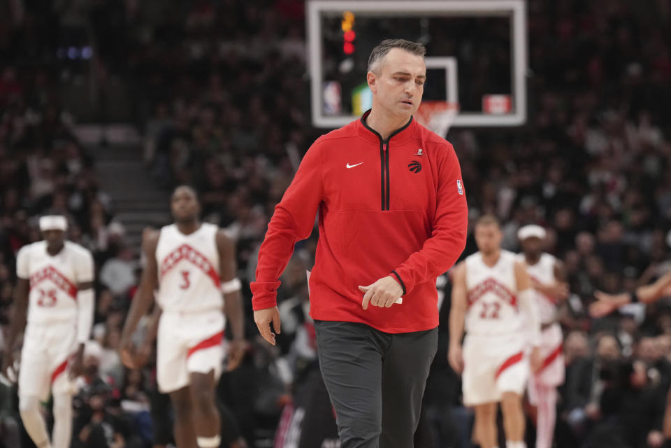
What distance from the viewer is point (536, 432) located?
2025 centimetres

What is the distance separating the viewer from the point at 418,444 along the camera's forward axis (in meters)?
14.2

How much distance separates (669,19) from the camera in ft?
143

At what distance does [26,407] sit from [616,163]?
19.2 metres

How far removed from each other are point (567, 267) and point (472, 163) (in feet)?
18.0

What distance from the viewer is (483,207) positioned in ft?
98.9

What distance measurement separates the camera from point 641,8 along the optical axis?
44.8 metres

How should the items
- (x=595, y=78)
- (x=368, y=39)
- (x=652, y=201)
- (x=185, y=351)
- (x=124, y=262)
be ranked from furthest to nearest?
(x=595, y=78) → (x=652, y=201) → (x=124, y=262) → (x=368, y=39) → (x=185, y=351)

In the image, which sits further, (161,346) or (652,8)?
(652,8)

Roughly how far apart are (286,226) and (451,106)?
528 inches

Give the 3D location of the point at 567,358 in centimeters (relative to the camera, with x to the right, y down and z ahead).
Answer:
(268, 156, 2275)

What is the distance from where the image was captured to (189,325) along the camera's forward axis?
15766 mm

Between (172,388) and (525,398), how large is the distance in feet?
19.0

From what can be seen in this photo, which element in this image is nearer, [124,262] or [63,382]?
[63,382]

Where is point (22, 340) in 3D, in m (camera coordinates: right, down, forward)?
(-3.35, 1.24, 20.97)

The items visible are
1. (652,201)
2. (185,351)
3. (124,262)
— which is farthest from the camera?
(652,201)

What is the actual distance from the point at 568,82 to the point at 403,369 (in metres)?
30.1

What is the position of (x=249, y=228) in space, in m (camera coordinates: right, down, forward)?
(-1.24, 0.07, 28.36)

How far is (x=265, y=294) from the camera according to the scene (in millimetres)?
9055

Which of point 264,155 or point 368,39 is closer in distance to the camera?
point 368,39

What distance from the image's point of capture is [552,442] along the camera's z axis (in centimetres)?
2014

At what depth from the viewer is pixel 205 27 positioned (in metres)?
37.7

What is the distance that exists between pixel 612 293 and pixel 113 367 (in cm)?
827
